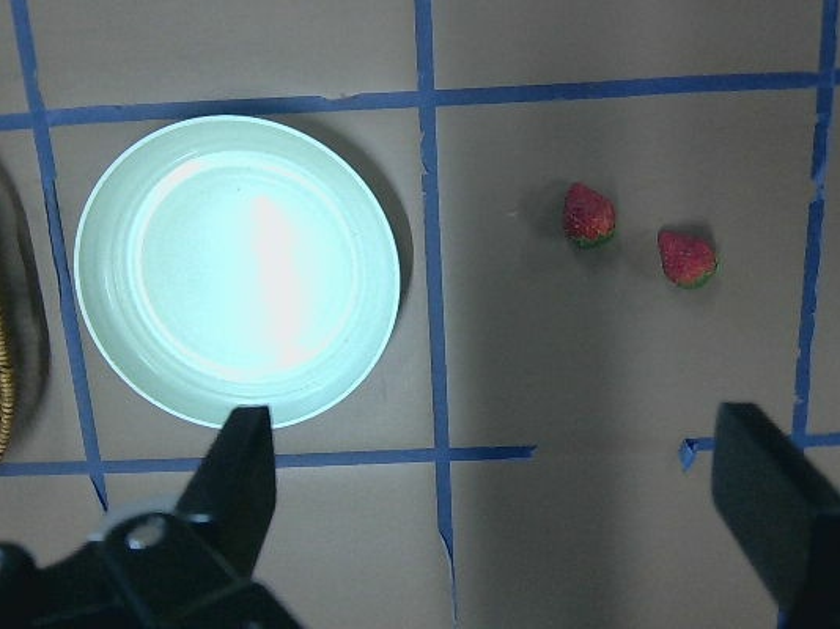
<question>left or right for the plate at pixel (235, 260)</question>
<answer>Left.</answer>
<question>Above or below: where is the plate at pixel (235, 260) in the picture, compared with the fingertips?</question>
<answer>Above.</answer>
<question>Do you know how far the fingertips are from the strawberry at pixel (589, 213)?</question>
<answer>~0.288 metres.</answer>
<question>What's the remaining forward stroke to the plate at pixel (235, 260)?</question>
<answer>~0.298 metres.</answer>
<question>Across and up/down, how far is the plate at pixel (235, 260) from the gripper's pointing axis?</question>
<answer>Left: 0.146 metres, down: 0.031 metres.</answer>
